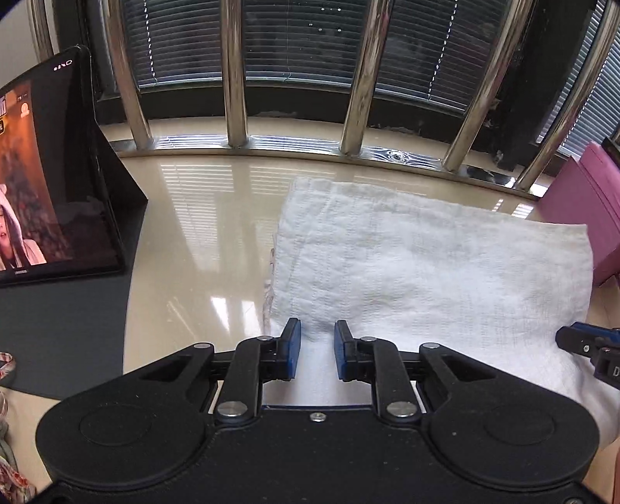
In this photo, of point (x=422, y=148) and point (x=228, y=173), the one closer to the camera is point (x=228, y=173).
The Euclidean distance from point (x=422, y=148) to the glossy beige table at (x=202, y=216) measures 29 centimetres.
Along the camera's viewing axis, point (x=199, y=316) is 21 centimetres out.
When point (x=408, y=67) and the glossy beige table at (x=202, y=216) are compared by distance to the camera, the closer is the glossy beige table at (x=202, y=216).
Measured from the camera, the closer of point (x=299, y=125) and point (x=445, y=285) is point (x=445, y=285).
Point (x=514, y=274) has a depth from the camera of 18 centimetres.
